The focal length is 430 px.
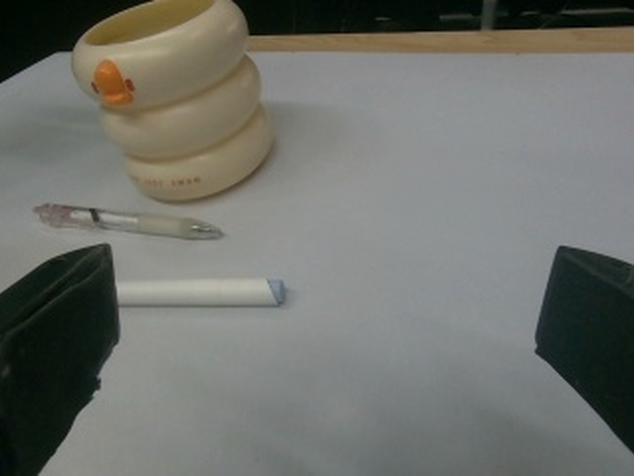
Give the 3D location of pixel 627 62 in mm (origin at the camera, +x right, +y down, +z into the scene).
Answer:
(207, -118, 306)

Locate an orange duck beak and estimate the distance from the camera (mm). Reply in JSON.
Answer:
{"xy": [113, 88], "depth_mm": 208}

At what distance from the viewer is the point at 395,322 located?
7.33 inches

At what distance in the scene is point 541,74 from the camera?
1.029 ft

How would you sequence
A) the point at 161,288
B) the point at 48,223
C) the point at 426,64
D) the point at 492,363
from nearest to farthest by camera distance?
the point at 492,363, the point at 161,288, the point at 48,223, the point at 426,64

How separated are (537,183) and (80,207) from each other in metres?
0.276

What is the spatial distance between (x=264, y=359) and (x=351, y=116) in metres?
0.200

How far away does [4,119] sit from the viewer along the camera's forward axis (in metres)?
0.434

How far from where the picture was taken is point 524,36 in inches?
16.03

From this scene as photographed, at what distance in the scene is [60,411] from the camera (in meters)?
0.064

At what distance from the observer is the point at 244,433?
161 mm

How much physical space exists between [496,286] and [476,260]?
0.016 m

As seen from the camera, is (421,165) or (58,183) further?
(58,183)

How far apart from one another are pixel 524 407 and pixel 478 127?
18.1cm

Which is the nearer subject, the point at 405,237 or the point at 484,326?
the point at 484,326

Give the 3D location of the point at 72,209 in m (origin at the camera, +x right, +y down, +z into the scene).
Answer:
(-0.165, -0.019, 0.276)

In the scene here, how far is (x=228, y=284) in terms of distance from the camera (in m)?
0.200

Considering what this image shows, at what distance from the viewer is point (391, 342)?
0.590 ft
